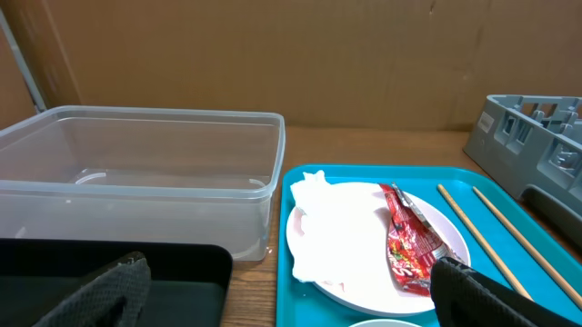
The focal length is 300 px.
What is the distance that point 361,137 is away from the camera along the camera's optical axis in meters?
0.578

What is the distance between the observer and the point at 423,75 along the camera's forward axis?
1.836 ft

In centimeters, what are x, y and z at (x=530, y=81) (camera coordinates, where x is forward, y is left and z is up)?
(56.4, -46.0, 16.1)

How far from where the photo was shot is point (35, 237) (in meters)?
0.281

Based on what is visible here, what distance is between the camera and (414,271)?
280 mm

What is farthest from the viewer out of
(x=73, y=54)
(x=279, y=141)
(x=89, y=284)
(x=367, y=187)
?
(x=73, y=54)

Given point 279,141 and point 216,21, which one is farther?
point 216,21

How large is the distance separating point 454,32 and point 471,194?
0.300m

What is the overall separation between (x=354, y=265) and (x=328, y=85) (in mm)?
379

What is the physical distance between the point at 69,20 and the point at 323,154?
54.6 cm

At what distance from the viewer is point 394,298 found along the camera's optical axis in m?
0.262

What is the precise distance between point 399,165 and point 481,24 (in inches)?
12.08

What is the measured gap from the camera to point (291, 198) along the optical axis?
391 mm

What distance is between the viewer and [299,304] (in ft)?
0.863

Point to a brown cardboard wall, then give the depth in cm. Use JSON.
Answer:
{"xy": [272, 54], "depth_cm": 55.2}

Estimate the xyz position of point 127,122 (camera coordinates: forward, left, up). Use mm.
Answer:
(404, 226, 58)

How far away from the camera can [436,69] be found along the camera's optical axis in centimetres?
55.3

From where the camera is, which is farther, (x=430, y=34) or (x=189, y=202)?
(x=430, y=34)
